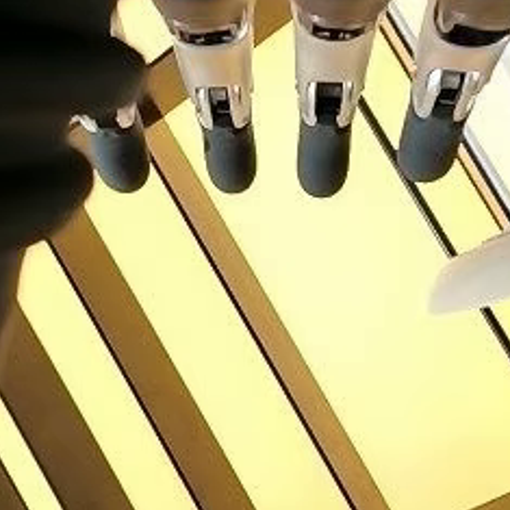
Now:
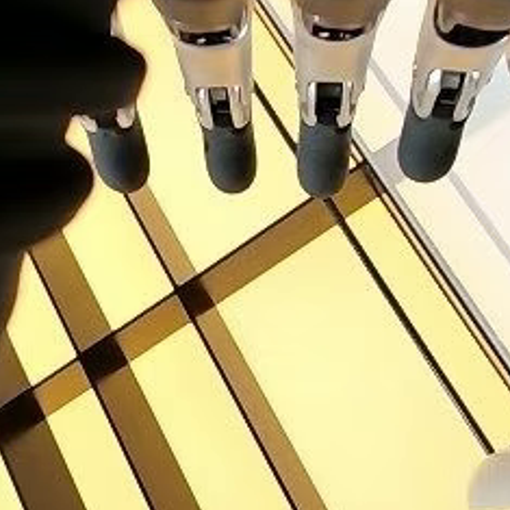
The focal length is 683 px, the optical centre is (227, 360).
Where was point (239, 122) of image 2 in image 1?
on the gripper
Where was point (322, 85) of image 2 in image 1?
on the gripper
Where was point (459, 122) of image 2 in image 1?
on the gripper
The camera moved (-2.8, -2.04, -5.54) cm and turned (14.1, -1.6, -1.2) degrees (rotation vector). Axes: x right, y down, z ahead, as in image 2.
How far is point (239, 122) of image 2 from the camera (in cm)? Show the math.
Same point in image 1: it moves with the camera, so can't triangulate
Estimated depth ≈ 16.2 cm
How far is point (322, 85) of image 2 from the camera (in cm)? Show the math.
Same point in image 1: it moves with the camera, so can't triangulate
Estimated depth ≈ 14.8 cm
